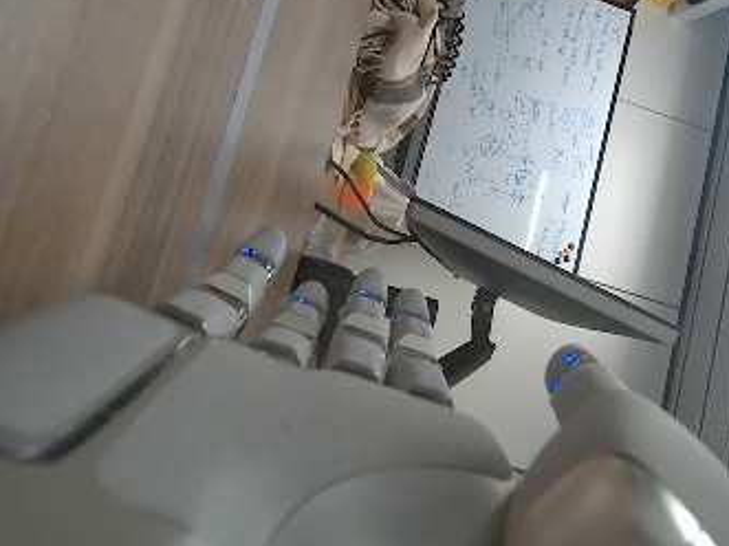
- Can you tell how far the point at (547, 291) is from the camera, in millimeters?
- 577 millimeters
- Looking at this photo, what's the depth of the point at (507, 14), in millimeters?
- 2022 millimeters
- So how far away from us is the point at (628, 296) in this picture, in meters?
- 2.208 meters
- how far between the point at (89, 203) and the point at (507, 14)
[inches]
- 88.2 inches
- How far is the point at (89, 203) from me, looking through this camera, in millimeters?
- 167 millimeters
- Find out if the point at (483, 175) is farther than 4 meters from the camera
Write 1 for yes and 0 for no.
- 0
